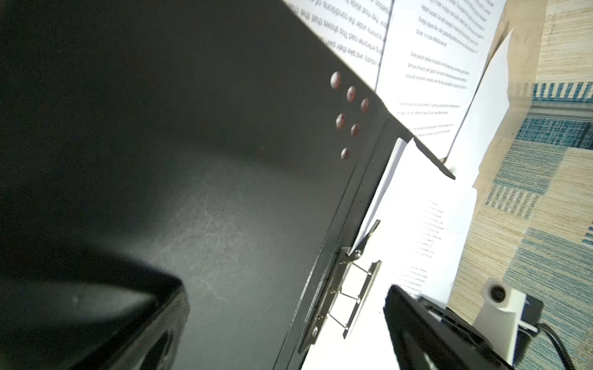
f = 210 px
the spot at pixel (465,330) distance from the spot at pixel (258,106) (cm)	36
the spot at pixel (258,106) depth (cm)	8
estimated depth of the spot at pixel (465,330) (cm)	26
depth gap the spot at pixel (483,123) vs the spot at pixel (242,243) (cm)	16
more distant: the spot at pixel (162,324) or the spot at pixel (519,196)	spot at pixel (519,196)
measured depth of the spot at pixel (61,117) (cm)	5
